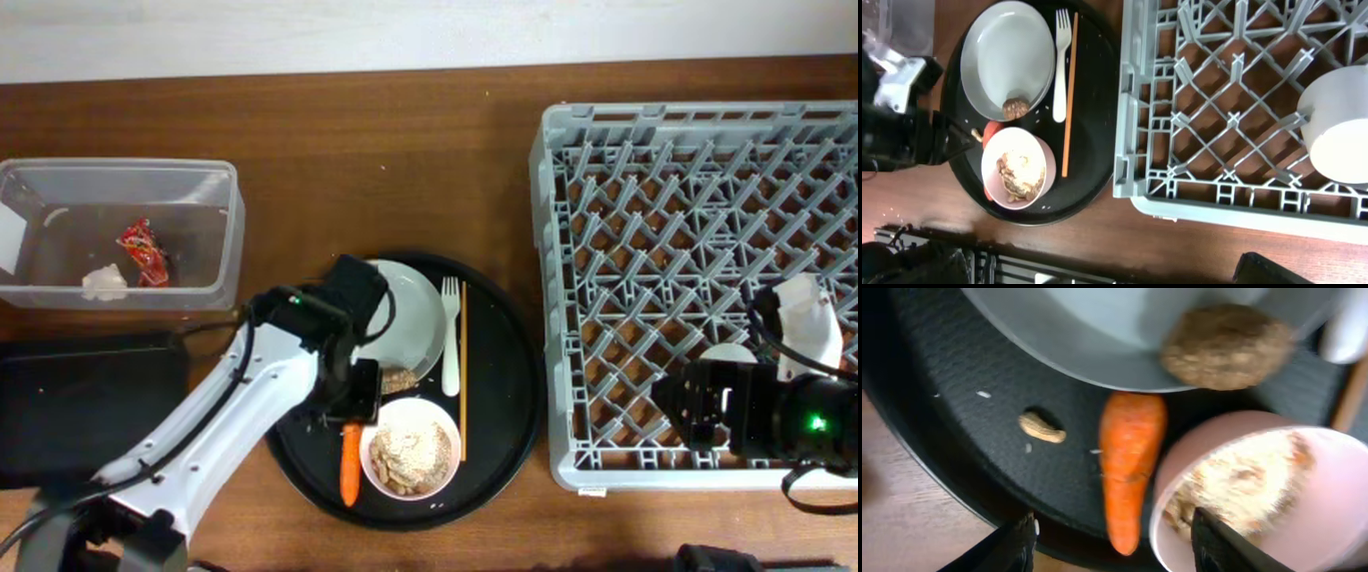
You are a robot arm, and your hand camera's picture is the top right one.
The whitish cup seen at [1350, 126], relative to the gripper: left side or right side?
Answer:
Right.
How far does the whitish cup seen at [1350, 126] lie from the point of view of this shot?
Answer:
~0.211 meters.
